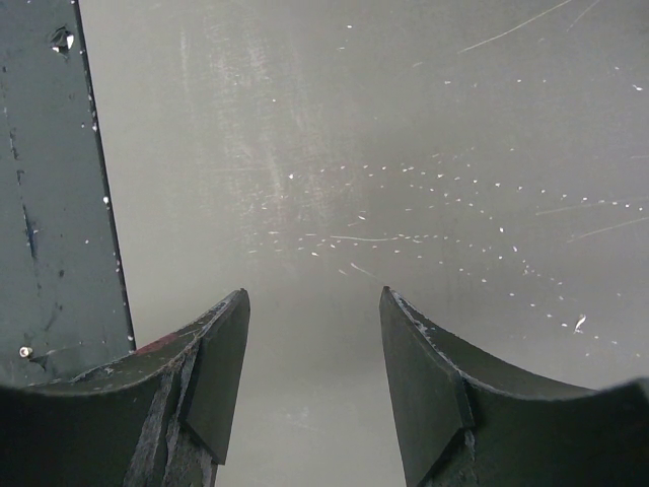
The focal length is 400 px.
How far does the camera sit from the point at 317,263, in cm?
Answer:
Roughly 27.8 cm.
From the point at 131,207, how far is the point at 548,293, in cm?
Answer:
Roughly 29.8 cm.
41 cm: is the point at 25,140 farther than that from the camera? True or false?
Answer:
False.
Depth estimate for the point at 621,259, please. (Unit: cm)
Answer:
Roughly 26.4 cm.
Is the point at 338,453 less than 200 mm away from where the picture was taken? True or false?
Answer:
False.
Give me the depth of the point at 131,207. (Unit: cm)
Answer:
Roughly 28.6 cm.
